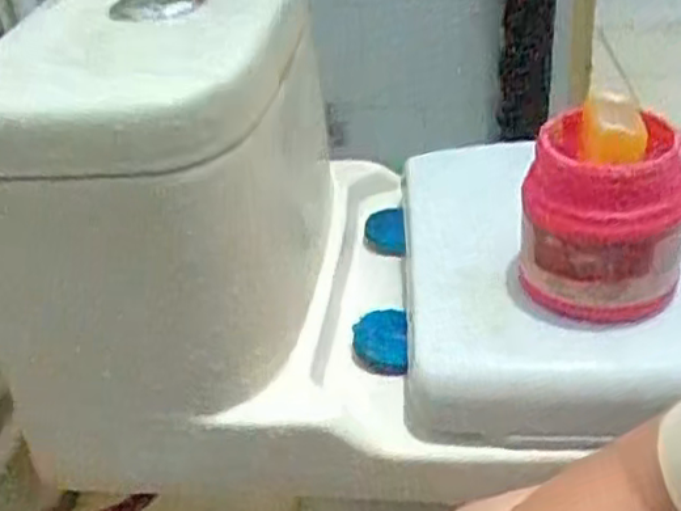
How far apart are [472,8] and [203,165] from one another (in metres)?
0.550

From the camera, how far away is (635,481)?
0.353 metres

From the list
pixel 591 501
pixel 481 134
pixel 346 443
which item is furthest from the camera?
pixel 481 134

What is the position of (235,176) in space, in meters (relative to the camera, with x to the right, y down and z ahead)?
(-0.064, -0.048, 0.525)

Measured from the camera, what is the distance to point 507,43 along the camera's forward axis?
1089 mm

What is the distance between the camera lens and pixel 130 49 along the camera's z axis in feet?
2.053

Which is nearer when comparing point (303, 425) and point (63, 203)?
point (63, 203)

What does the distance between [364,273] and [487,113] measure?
1.680 feet

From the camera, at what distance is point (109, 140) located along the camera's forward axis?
454 mm

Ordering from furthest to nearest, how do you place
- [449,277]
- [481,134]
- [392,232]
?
[481,134] → [392,232] → [449,277]

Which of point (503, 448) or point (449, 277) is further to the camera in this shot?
point (449, 277)

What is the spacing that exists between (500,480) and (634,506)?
0.736ft

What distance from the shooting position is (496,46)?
109.1 centimetres

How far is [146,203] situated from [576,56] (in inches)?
35.91

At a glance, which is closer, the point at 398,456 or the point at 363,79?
the point at 398,456

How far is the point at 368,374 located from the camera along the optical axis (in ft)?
2.027

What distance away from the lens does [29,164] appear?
46.5 centimetres

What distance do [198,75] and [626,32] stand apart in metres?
1.174

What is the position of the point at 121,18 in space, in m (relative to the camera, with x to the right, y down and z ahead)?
(-0.148, -0.159, 0.577)

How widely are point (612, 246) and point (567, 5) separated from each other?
0.758 meters

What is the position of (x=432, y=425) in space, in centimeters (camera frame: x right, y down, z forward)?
(5.9, 10.9, 56.0)

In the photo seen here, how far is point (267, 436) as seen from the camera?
557mm

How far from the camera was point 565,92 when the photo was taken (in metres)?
1.230
